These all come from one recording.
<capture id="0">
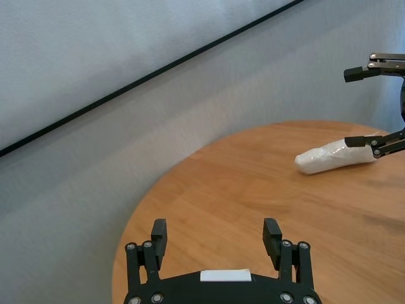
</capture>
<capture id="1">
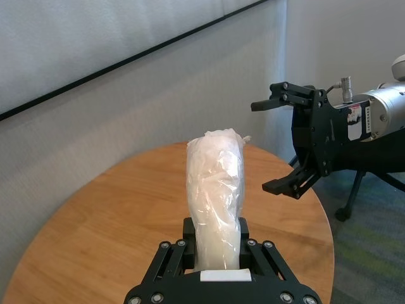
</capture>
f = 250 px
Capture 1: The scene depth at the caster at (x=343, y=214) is 121.7 cm.
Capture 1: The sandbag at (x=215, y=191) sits 15.6 cm from the camera.
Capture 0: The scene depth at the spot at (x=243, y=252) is 39.4 cm.
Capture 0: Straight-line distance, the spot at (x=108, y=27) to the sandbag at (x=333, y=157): 50.5 cm.
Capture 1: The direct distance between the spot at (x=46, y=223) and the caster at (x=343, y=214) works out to 125.2 cm.
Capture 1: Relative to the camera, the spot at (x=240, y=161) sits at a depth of 17.8 cm.
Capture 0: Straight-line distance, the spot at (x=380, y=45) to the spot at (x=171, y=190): 97.2 cm.
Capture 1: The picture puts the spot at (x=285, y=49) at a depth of 118.4 cm.
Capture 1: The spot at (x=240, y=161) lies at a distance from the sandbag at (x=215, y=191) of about 3.4 cm.
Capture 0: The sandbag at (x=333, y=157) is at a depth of 44.1 cm.
